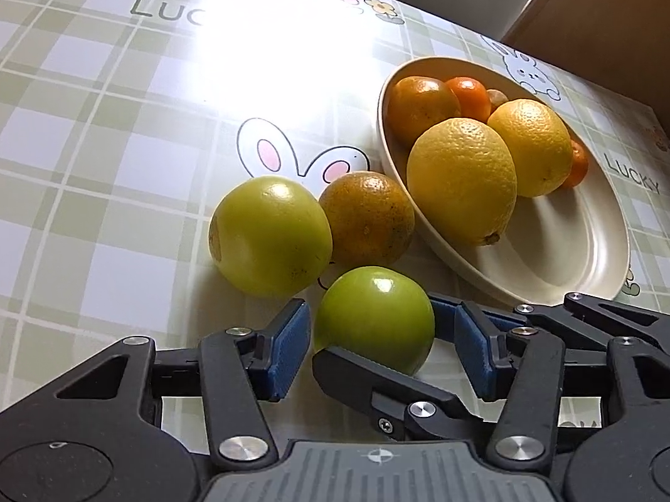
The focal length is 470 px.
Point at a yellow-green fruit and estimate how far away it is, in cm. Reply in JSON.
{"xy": [270, 235], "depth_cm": 15.6}
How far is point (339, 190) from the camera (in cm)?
18.7
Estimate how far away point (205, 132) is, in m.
0.214
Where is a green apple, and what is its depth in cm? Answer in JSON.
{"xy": [374, 319], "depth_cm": 13.6}
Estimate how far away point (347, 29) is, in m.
0.328
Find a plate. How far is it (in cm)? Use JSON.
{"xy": [579, 253], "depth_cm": 28.4}
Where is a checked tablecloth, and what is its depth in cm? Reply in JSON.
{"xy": [46, 153], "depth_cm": 16.6}
